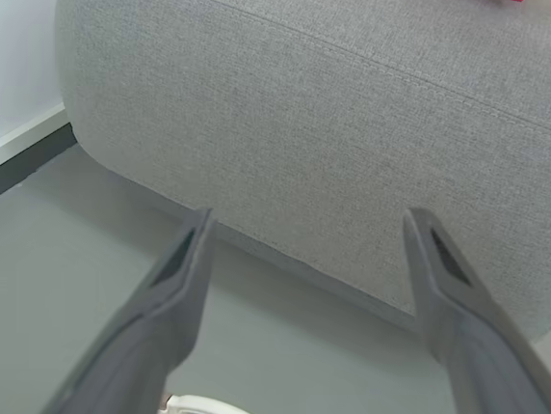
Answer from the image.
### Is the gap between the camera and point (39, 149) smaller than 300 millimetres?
no

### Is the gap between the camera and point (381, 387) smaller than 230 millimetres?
no

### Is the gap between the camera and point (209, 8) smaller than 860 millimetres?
yes

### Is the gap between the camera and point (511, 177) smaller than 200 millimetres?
no

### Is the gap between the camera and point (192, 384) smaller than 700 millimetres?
yes

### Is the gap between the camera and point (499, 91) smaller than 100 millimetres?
no

